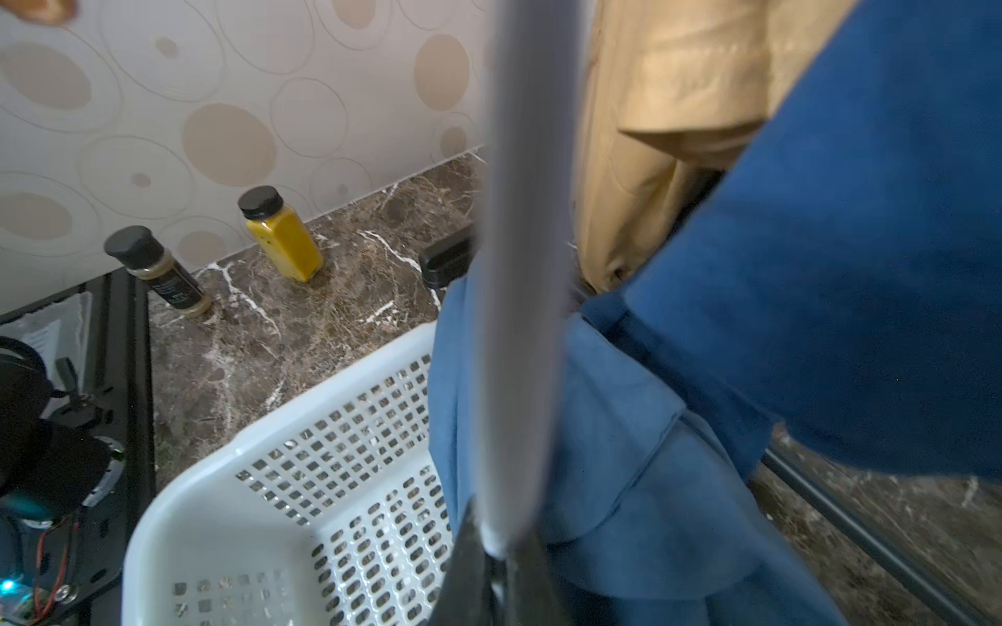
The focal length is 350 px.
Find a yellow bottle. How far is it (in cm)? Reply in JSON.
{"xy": [282, 238], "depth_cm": 40.5}
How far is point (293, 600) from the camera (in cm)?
24.7
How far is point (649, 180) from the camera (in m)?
0.222
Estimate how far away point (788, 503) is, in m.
0.278
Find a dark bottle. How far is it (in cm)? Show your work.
Pixel: (156, 271)
Opposite edges: (148, 285), (173, 256)
Size in the image = sqrt((173 - 148)^2 + (285 - 256)^2) = 38 px
Physical size: about 4.0 cm
Depth = focal length * physical size / size in the image = 350 * 4.0 / 38 = 36.8 cm
